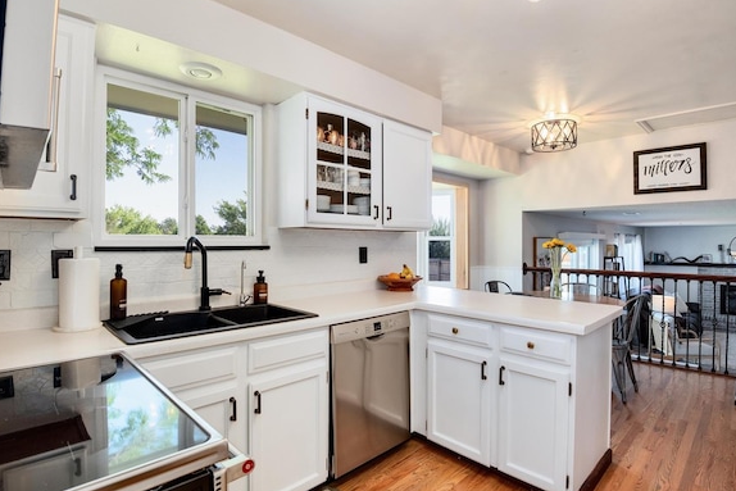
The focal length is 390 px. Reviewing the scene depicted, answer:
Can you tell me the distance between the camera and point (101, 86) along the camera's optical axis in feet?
6.24

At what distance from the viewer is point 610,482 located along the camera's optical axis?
6.86 feet

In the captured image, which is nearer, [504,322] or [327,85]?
[504,322]

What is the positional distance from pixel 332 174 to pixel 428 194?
913 millimetres

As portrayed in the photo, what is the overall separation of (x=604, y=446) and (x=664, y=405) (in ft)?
4.19

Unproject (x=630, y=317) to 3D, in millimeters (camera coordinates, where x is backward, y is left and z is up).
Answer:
(-3678, -2450, -669)

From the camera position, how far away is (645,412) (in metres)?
2.96

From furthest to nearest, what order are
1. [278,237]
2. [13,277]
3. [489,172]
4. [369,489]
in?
[489,172] > [278,237] > [369,489] > [13,277]

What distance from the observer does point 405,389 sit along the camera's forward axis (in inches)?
93.4

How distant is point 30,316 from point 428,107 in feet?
9.13

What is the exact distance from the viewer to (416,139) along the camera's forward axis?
3002mm

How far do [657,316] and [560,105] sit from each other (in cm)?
576

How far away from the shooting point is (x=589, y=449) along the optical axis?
6.56 feet

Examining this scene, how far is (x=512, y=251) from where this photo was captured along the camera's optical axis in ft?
16.3

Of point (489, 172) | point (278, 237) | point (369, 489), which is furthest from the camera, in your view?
point (489, 172)

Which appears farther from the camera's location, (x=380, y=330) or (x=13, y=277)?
(x=380, y=330)

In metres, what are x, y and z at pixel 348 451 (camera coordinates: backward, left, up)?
(-2.05, 0.10, -1.08)

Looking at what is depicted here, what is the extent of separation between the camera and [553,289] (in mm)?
3443

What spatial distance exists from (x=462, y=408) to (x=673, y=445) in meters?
1.45

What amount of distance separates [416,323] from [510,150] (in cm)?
320

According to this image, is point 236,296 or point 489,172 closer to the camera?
point 236,296

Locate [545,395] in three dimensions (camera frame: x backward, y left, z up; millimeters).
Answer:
(-1882, -849, -716)

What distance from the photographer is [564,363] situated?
1.83 meters
